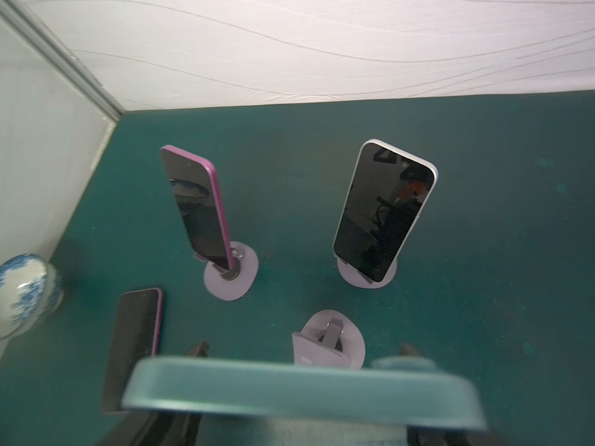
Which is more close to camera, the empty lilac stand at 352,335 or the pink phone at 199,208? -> The pink phone
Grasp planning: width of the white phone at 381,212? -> 6.8 cm
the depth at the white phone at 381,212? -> 24.9 cm
